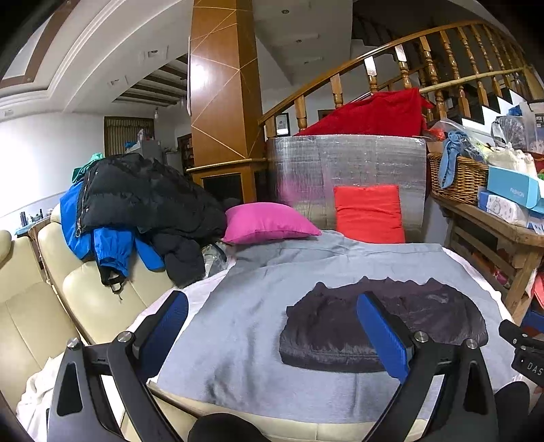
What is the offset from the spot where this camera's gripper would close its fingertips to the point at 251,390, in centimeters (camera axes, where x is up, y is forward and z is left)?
(-28.3, 20.7, 3.8)

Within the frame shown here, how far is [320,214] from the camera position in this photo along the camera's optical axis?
1.304 metres

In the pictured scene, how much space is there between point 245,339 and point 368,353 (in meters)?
0.284

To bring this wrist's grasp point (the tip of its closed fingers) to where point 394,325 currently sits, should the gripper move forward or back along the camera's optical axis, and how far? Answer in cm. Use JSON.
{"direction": "back", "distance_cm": 5.6}

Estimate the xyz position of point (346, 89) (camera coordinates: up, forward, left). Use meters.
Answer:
(2.945, 3.319, -1.555)

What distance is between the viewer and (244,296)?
646mm

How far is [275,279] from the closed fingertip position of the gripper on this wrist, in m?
0.620

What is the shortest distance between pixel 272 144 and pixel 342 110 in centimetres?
48.5

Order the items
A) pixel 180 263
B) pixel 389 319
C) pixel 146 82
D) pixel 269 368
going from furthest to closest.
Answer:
pixel 146 82, pixel 180 263, pixel 269 368, pixel 389 319

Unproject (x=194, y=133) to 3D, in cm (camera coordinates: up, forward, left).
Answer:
(62.8, 113.1, 47.3)

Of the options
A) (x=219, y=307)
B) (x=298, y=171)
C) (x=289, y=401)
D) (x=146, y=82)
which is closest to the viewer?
(x=289, y=401)

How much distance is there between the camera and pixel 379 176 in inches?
43.17

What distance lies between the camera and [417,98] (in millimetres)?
829

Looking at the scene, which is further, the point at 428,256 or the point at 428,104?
the point at 428,104

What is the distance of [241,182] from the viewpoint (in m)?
1.155

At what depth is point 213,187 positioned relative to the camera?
121.2cm

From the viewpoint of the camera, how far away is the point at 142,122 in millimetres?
3626

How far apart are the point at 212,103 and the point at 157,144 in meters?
3.492

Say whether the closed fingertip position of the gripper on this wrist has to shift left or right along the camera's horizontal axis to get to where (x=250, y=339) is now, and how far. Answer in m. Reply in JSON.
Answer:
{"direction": "left", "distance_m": 0.049}

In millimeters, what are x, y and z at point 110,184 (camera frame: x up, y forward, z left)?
(165, 531, 534)

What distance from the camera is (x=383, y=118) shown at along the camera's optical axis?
973 mm

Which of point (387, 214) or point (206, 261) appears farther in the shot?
point (387, 214)

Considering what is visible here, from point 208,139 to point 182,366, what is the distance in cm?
115.2

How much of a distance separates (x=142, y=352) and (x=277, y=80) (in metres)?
4.621

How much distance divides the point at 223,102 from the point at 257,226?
0.799 meters

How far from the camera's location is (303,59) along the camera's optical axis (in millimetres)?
2876

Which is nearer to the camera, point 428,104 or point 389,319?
point 389,319
